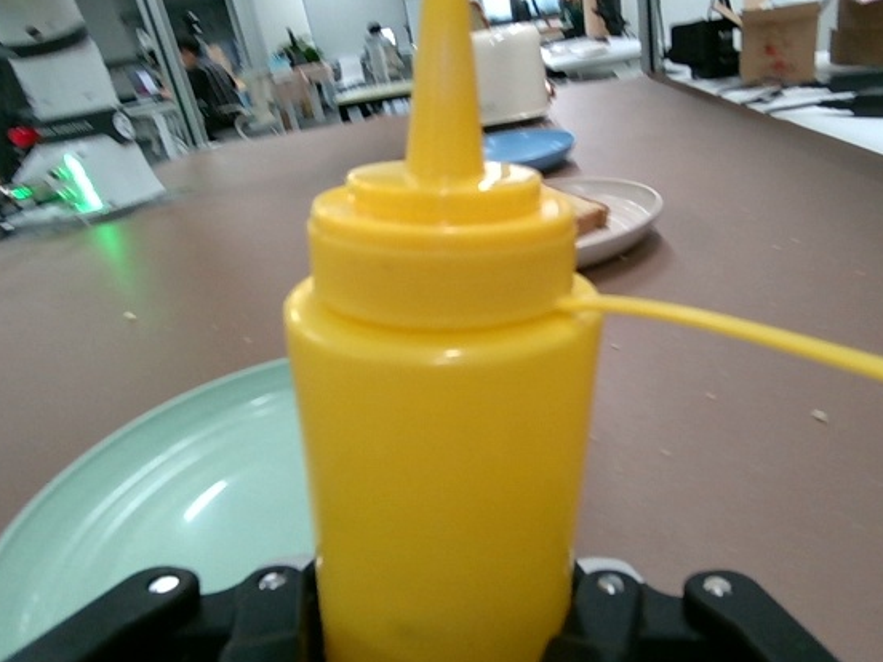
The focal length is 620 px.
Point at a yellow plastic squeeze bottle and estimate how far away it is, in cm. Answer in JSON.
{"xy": [442, 370], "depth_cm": 7.9}
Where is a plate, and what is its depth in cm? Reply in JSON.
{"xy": [194, 486], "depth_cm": 27.2}
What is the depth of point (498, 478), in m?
0.09
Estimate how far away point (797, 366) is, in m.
0.30
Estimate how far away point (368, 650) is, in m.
0.10
